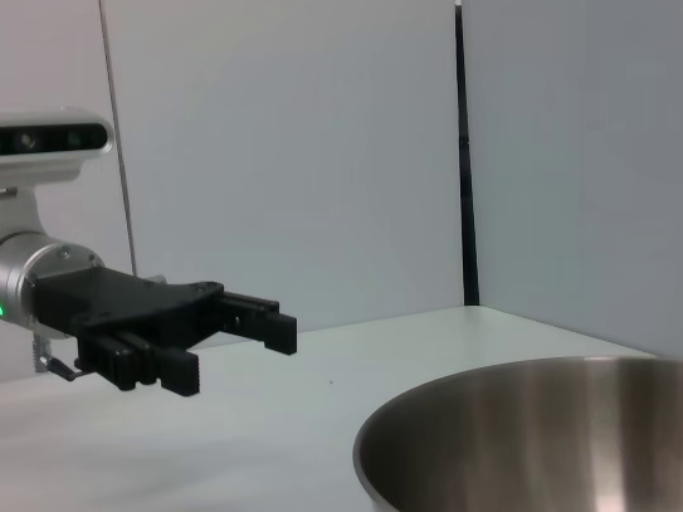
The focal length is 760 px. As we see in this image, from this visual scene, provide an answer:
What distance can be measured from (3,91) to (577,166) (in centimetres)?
55.0

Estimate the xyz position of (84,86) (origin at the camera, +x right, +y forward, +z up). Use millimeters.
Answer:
(-249, 755, 165)

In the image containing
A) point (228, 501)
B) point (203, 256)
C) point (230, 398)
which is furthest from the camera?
point (203, 256)

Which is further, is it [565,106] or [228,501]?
[565,106]

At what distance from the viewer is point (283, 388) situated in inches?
27.02

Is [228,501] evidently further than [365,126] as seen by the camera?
No

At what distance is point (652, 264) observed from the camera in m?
0.67

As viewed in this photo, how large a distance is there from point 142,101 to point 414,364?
376mm

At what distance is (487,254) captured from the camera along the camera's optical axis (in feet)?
2.93

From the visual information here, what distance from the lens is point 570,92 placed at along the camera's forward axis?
2.405ft

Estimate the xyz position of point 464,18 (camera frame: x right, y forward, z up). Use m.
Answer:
(0.139, 0.870, 0.268)

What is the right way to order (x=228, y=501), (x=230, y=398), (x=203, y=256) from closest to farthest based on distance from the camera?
(x=228, y=501) < (x=230, y=398) < (x=203, y=256)

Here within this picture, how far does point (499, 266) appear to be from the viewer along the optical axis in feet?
2.85

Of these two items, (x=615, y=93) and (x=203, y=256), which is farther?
(x=203, y=256)

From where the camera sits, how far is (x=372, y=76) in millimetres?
853

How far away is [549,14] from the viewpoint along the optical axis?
0.74 metres

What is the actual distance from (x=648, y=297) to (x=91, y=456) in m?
0.48

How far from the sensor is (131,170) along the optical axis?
2.550ft

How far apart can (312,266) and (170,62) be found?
0.853ft

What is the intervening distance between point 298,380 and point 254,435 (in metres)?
0.13

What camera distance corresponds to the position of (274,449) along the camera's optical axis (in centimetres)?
55.6

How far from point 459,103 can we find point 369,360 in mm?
339

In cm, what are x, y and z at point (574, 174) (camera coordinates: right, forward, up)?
(22.7, 74.3, 8.0)
